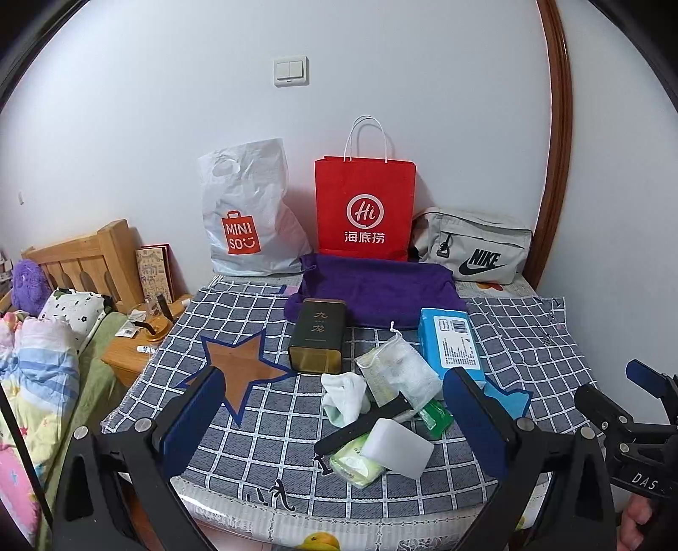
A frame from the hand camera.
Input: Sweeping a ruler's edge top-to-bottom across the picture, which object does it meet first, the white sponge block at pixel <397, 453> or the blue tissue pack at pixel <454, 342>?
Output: the blue tissue pack
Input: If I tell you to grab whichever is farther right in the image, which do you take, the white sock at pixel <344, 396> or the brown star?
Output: the white sock
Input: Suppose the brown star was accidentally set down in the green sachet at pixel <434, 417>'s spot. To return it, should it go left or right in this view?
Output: left
